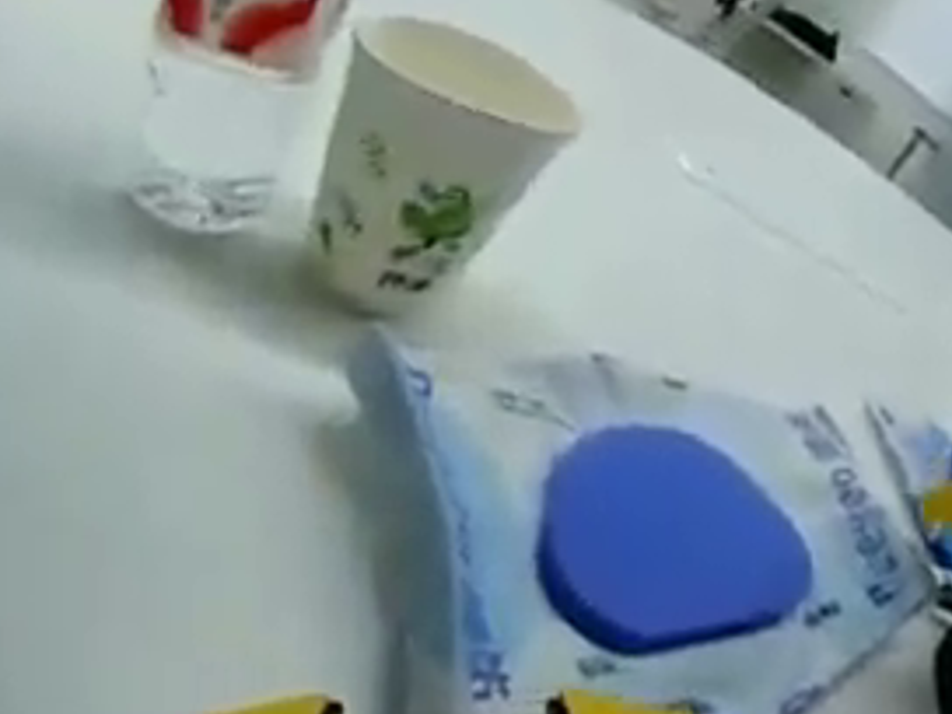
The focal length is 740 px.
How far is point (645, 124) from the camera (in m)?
0.545
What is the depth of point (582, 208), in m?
0.372
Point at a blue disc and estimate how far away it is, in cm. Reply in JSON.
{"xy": [666, 554], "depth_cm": 20.6}
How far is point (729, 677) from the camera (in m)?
0.190
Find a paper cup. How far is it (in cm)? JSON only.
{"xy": [446, 120], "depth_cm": 18.5}
